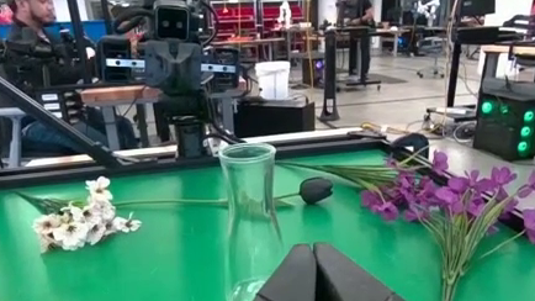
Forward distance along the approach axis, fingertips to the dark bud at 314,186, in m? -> 0.418
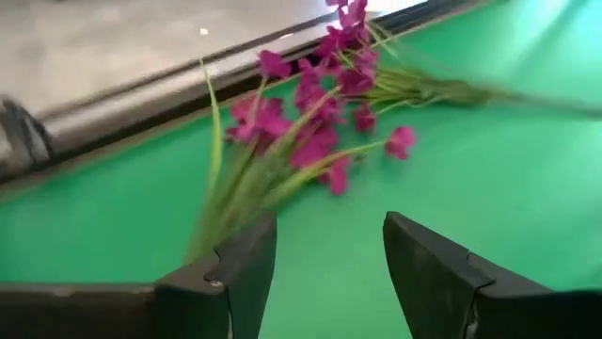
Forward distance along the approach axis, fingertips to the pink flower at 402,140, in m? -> 0.179
